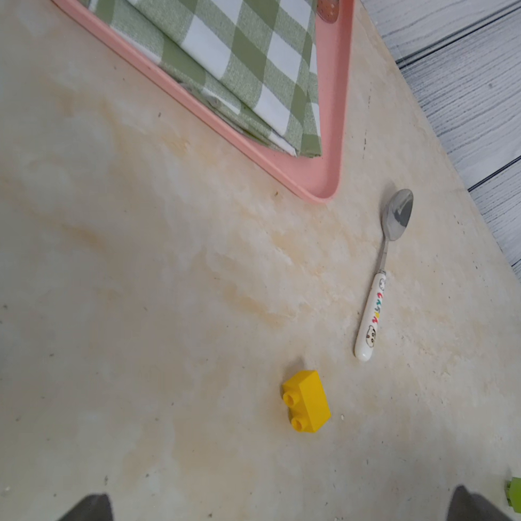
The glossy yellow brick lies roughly 12.9 cm from the fingertips.
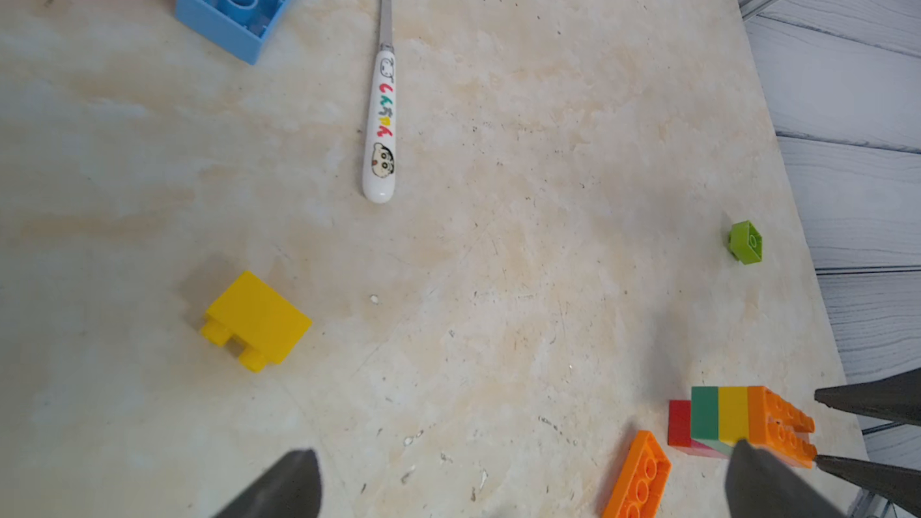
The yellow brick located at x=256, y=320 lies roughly 12.2 cm from the fingertips.
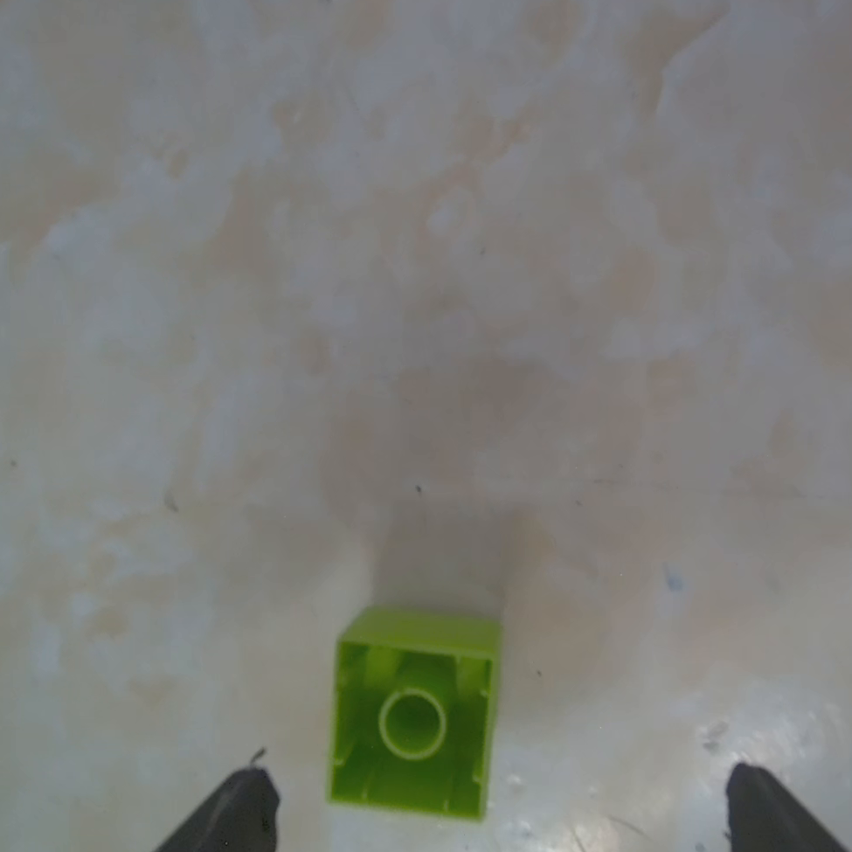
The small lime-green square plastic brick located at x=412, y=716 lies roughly 3.2 cm from the fingertips.
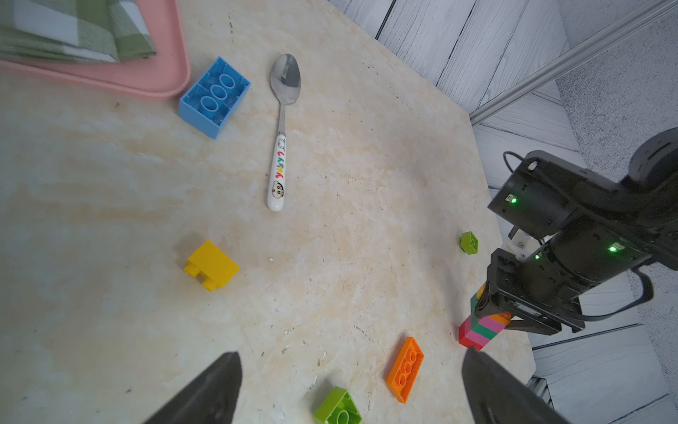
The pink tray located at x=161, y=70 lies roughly 25.8 cm from the fingertips.
